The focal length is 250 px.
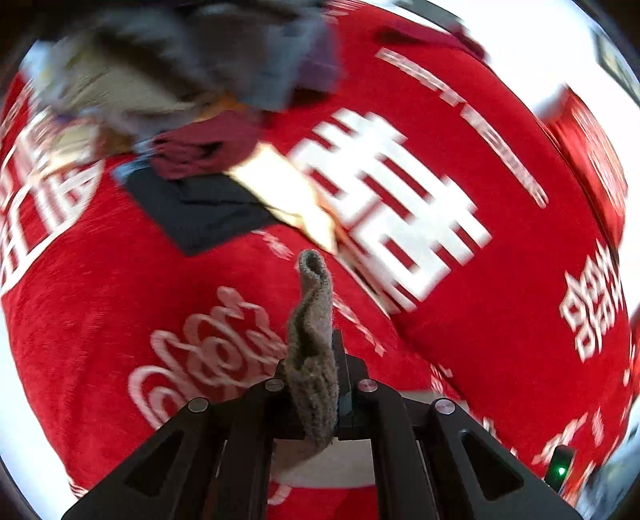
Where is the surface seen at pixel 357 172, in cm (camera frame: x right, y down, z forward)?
(6.3, -17.9, 41.0)

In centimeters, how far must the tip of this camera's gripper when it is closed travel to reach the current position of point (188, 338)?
13.9

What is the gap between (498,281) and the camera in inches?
15.34

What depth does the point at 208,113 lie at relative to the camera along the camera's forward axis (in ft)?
0.97

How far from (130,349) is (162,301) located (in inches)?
2.30

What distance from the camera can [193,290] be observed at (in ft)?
0.74

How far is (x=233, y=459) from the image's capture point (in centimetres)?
4.4

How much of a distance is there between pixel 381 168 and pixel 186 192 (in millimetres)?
321

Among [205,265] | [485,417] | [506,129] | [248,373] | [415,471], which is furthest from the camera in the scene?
[485,417]

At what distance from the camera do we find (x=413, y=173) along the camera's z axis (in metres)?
0.39

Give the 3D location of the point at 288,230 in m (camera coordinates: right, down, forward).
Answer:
(-0.056, -0.072, 0.410)

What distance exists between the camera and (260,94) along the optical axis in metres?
0.32

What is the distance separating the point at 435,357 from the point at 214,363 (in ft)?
1.41

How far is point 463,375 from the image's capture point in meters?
0.42

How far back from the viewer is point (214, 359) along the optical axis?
200mm

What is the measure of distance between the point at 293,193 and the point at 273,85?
195 millimetres

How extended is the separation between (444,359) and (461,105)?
50.7 centimetres

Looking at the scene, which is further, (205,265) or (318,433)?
(205,265)

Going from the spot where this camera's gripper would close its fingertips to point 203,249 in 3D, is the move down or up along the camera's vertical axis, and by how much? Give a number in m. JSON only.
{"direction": "up", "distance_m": 0.062}

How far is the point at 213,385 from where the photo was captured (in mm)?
184

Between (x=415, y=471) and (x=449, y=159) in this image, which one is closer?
(x=415, y=471)

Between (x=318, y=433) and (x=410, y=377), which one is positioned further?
(x=410, y=377)

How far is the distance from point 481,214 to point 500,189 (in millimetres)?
70

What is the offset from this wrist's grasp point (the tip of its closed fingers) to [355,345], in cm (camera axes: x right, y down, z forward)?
(4.9, 6.9, 21.2)

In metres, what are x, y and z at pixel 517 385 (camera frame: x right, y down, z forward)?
(0.424, 0.244, 0.368)

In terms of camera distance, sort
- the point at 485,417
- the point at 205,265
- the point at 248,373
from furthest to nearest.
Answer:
1. the point at 485,417
2. the point at 205,265
3. the point at 248,373

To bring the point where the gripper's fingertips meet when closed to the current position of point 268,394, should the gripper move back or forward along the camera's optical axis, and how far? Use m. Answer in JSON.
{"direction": "back", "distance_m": 0.057}
